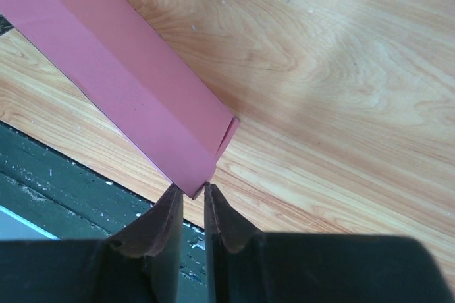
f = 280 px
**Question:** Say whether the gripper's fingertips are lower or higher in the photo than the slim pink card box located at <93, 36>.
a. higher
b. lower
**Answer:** b

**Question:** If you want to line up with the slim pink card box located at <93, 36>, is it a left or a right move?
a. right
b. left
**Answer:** b

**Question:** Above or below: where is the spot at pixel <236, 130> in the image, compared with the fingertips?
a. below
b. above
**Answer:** b

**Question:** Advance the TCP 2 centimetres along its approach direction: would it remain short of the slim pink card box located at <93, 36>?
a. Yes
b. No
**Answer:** a

